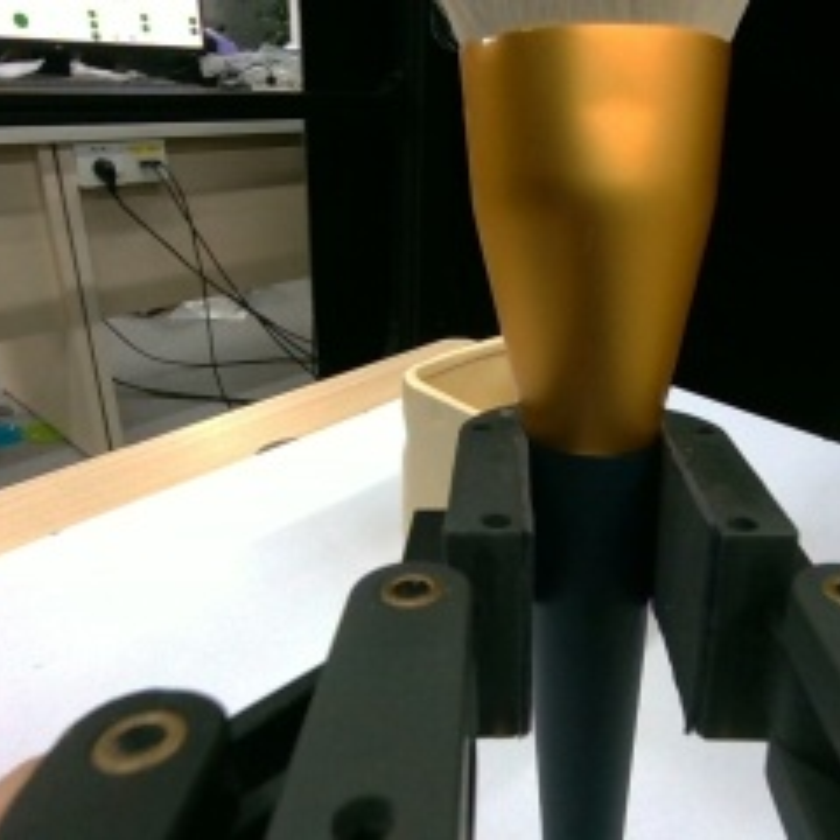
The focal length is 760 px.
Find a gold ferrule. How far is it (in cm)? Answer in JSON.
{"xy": [593, 96], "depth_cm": 7.0}
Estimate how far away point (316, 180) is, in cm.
134.1
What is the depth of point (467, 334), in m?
1.557
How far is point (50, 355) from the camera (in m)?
1.587
